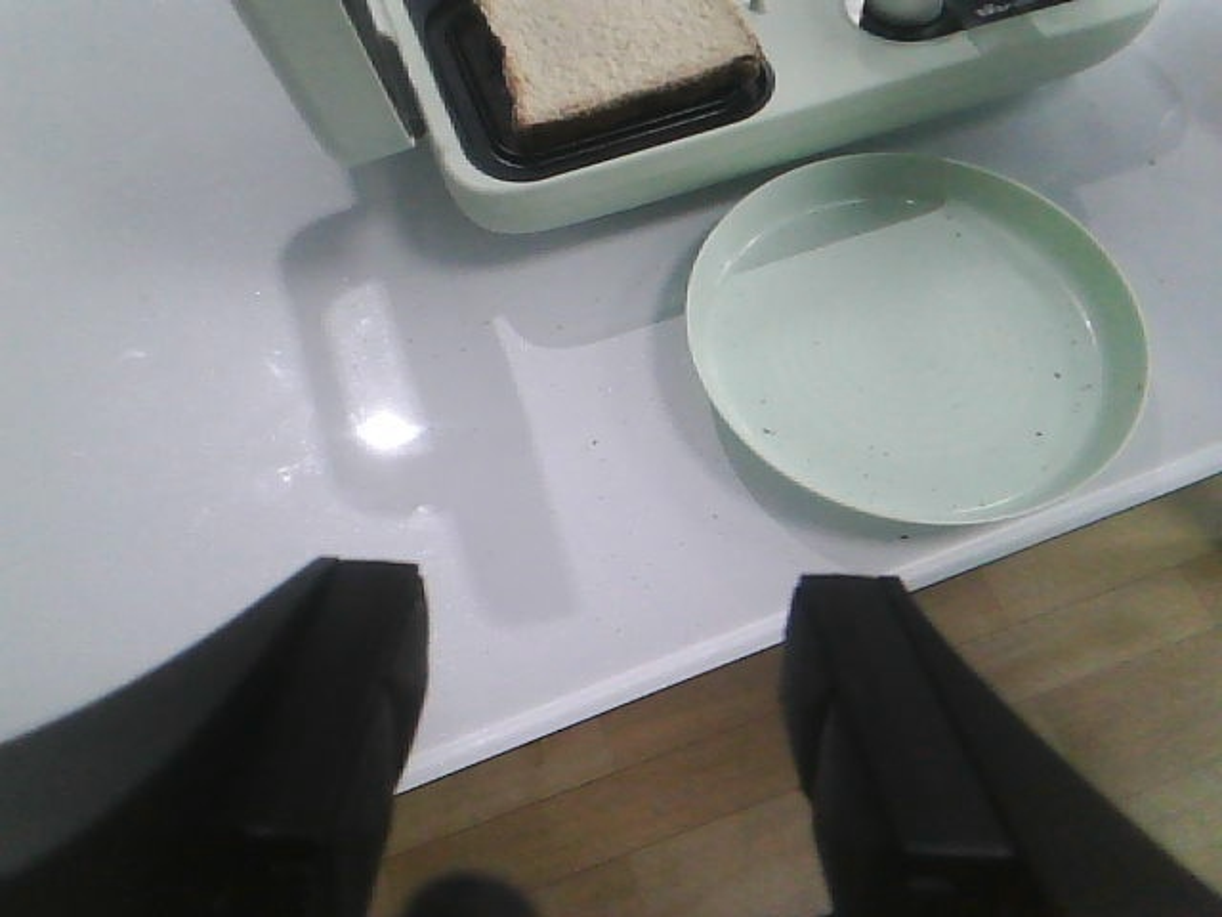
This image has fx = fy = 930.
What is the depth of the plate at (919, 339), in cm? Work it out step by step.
Actual size ≈ 18.4 cm
Edges: (690, 339), (1144, 339)
Size in pixels = 1144 − 690 = 454 px
Distance = focal length × actual size ÷ size in pixels = 930 × 18.4 ÷ 454 = 37.7 cm
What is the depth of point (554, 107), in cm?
37.9
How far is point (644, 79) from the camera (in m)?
0.38
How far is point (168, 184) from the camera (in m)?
0.47
